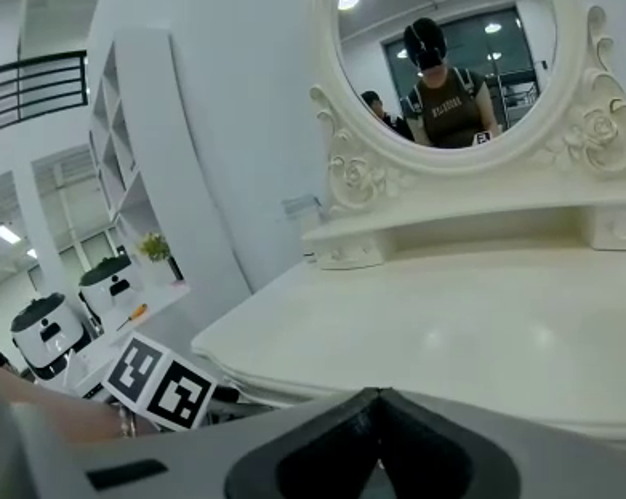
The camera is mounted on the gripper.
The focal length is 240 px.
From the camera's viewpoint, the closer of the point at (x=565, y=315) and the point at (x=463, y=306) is the point at (x=565, y=315).
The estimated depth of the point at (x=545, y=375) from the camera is 11.6 cm.
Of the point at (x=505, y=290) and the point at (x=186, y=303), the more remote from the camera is the point at (x=186, y=303).
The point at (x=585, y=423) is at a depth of 6.8 cm.
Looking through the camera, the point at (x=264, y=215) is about 86.9 cm away.
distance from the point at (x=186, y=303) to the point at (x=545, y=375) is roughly 105.2 cm
